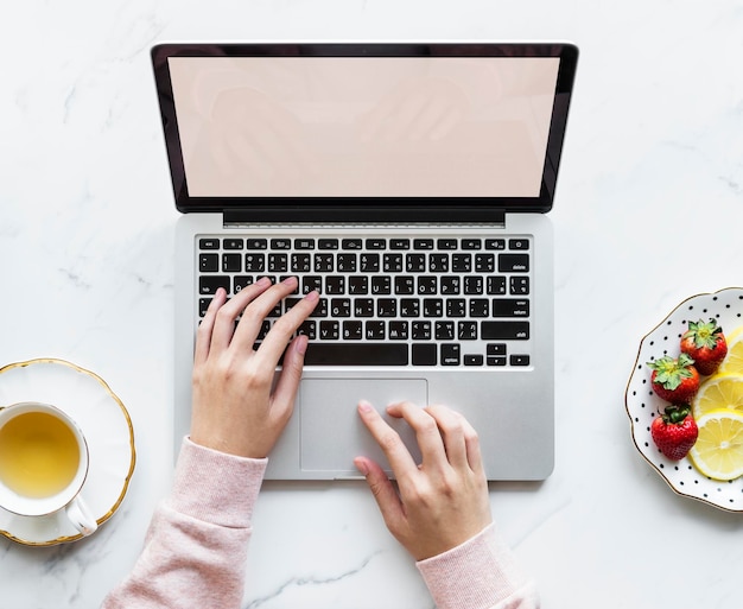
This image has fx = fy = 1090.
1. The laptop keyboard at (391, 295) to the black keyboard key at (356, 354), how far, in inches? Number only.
2.2
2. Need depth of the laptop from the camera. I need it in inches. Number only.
34.9
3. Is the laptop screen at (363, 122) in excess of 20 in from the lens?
Yes.
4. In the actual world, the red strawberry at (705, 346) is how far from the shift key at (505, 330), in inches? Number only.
6.3
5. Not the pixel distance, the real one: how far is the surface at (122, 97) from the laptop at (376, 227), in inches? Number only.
9.6
